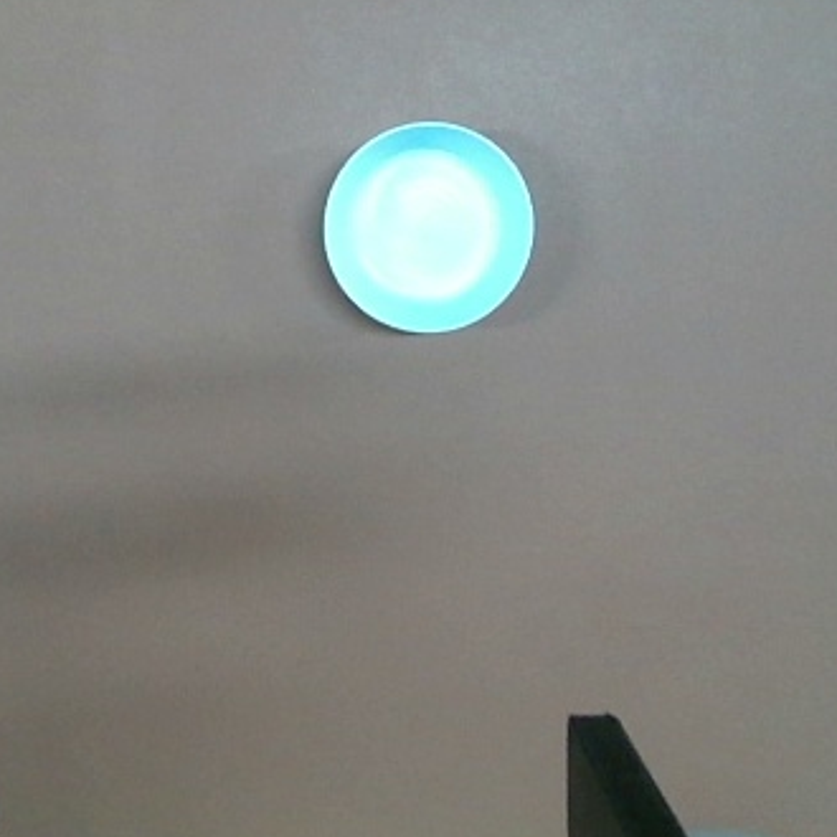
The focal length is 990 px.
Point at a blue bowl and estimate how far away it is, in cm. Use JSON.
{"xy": [429, 214], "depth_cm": 58.9}
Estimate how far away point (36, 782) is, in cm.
67.3
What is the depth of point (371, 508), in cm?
63.5
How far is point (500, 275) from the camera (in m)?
0.59
